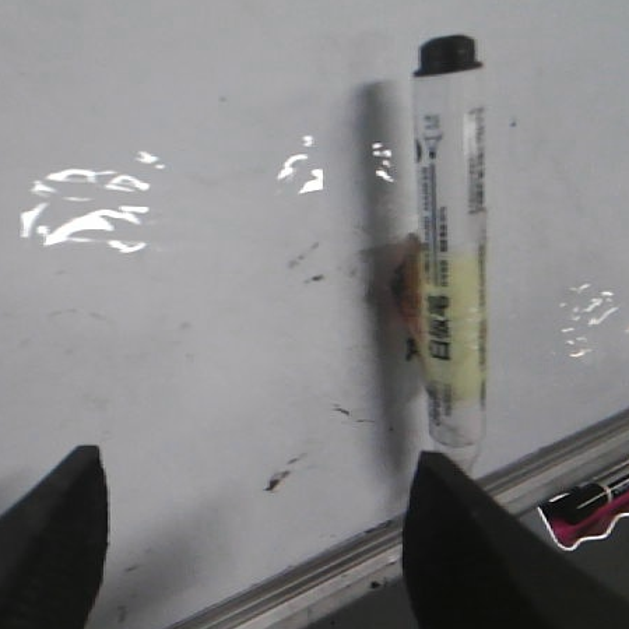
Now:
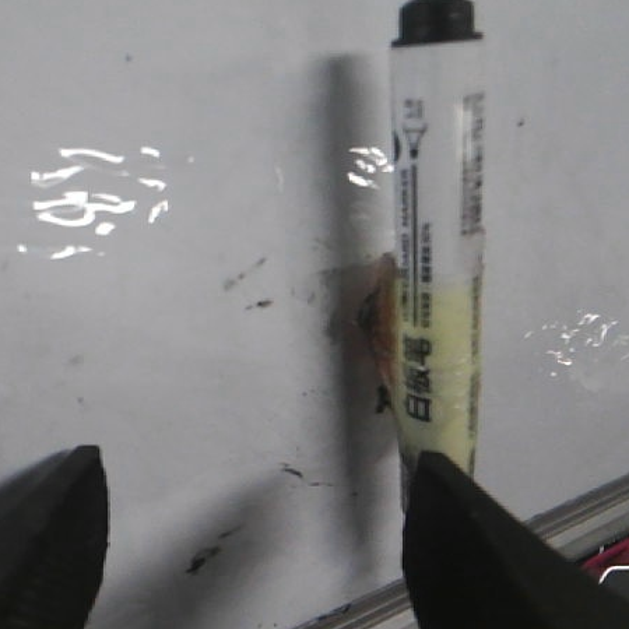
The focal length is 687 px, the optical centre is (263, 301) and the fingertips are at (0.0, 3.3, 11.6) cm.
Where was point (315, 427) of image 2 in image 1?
[358, 374]
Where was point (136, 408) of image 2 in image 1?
[226, 362]
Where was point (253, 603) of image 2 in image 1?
[316, 517]
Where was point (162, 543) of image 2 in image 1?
[246, 467]
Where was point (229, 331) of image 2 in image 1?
[293, 301]
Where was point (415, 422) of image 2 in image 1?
[438, 361]
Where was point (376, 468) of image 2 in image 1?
[408, 407]
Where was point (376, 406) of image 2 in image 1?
[406, 354]
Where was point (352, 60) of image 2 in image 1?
[382, 86]
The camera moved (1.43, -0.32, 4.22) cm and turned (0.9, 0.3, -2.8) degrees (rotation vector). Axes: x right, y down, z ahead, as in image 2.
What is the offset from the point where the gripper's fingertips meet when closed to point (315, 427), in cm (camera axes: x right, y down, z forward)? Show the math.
In image 1: (358, 374)
Lens distortion: small
Without the rotation = (358, 374) rotated by (-0.9, -0.3, 2.8) degrees = (351, 389)
Disparity in y = 389 - 427 = -38 px
Pixels from centre = 389 - 301 = 88 px
Depth = (focal length * move down - pixels from centre * move ahead) / disparity = (687 * (-0.32) - 88 * 4.22) / (-38) = (-219.84 - 371.36) / (-38) = -591.2 / (-38) = 15.6 cm
Right of the camera = (x - centre x) * depth / focal length = (315 - 263) * 15.6 / 687 = 1.2 cm
Down from the camera = (y - centre y) * depth / focal length = (427 - 301) * 15.6 / 687 = 2.9 cm
From the fingertips = (right, down, depth) - fingertips = (1.2, 2.9, 15.6) - (0.0, 3.3, 11.6) = (1.2, -0.4, 4.0) cm
Would closing now pinch that exact spot? no
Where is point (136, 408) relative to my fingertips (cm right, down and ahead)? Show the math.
In image 1: (226, 362)
Lens distortion: small
Without the rotation = (226, 362) rotated by (-0.9, -0.3, 2.8) degrees = (219, 371)
Disparity in x = 219 - 136 = 83 px
Pixels from centre = 219 - 263 = -44 px
Depth = (focal length * move right - pixels from centre * move ahead) / disparity = (687 * 1.43 - (-44) * 4.22) / 83 = (982.41 - (-185.68)) / 83 = 1168.09 / 83 = 14.1 cm
Right of the camera = (x - centre x) * depth / focal length = (136 - 263) * 14.1 / 687 = -2.6 cm
Down from the camera = (y - centre y) * depth / focal length = (408 - 301) * 14.1 / 687 = 2.2 cm
From the fingertips = (right, down, depth) - fingertips = (-2.6, 2.2, 14.1) - (0.0, 3.3, 11.6) = (-2.6, -1.1, 2.5) cm
Would closing now pinch that exact spot? no
